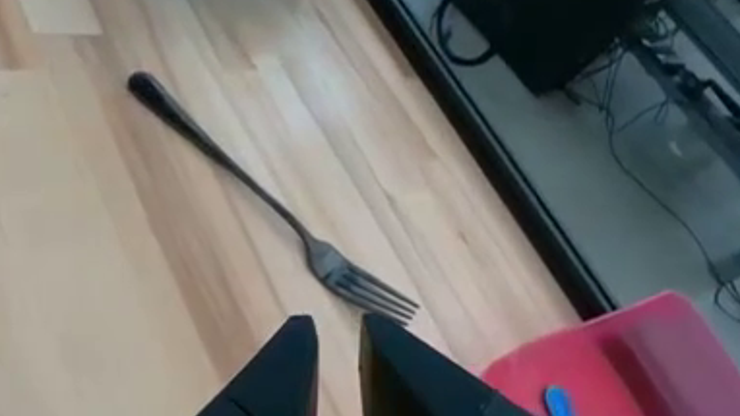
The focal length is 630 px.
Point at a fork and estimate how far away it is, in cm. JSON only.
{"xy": [351, 283], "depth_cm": 35.3}
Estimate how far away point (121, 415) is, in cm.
25.9
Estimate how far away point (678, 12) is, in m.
2.27
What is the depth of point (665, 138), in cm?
275.8
